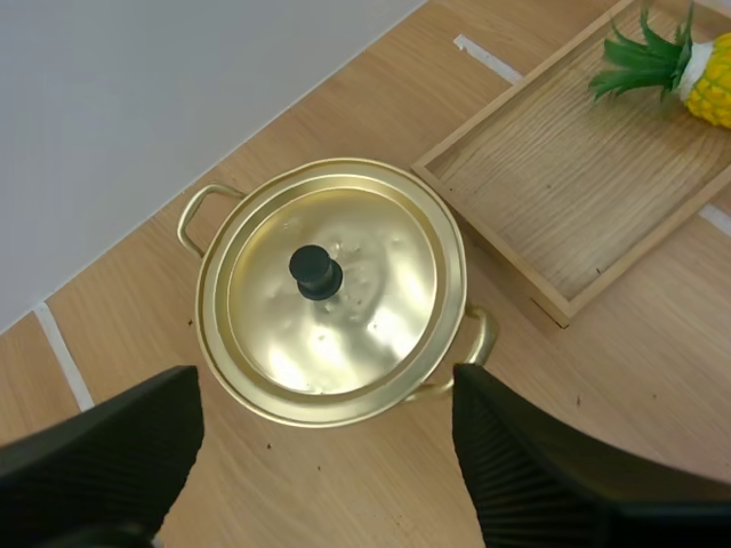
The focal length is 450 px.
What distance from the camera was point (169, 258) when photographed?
0.384 metres

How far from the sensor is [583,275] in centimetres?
30.0

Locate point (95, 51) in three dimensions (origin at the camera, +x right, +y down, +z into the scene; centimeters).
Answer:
(-17.8, -14.2, 28.2)

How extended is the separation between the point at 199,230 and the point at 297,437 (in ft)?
0.654

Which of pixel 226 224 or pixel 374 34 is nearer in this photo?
pixel 226 224

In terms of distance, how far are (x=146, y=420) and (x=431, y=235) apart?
19.7cm

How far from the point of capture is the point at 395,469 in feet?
0.948

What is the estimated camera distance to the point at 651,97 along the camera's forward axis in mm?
336

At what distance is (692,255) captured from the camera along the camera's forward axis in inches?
11.73

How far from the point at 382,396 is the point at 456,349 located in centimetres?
9.0

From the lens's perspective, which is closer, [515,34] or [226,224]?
[226,224]

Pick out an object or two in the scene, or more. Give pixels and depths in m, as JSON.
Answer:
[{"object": "small black knob", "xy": [315, 272], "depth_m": 0.241}]

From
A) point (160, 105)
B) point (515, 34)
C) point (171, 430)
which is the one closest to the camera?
point (171, 430)

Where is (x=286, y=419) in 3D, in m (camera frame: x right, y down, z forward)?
(-0.048, 0.080, 0.241)

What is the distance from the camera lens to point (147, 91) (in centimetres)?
32.2

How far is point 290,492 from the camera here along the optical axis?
29.7 cm

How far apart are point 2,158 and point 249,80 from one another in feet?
0.599

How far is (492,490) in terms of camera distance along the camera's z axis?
0.087 metres
